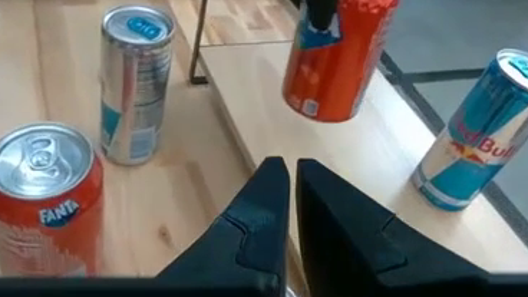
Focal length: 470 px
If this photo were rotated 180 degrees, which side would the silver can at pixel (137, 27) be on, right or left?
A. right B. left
A. right
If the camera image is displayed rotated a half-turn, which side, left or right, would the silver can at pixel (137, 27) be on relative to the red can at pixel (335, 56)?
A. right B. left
A. right
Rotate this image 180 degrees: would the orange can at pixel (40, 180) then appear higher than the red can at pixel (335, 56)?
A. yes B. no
A. yes
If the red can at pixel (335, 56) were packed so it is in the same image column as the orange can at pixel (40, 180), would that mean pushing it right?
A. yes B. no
B. no
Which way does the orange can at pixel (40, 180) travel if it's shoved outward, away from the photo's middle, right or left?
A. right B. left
B. left
